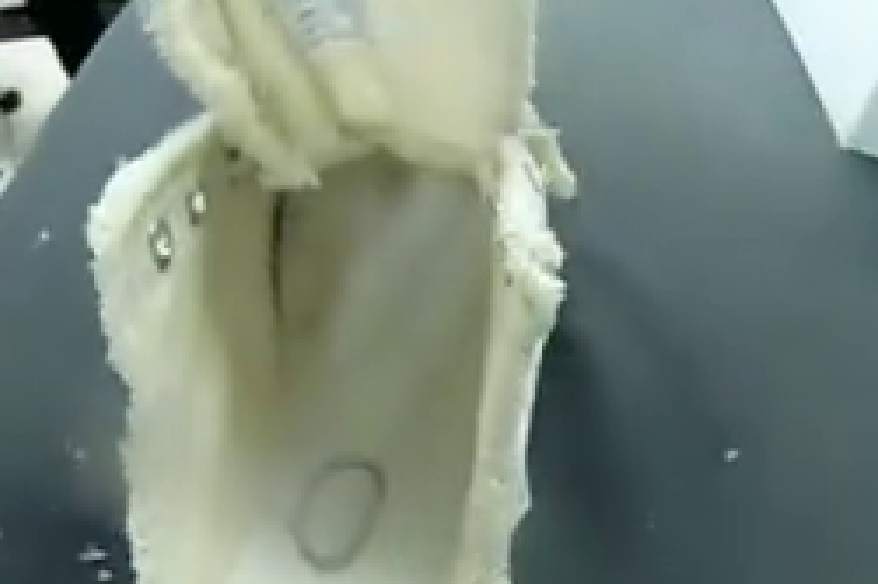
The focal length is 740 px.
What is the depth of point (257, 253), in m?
0.201
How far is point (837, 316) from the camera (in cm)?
25.9
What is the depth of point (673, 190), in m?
0.285
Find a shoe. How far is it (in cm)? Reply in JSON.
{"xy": [323, 452], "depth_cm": 20.9}
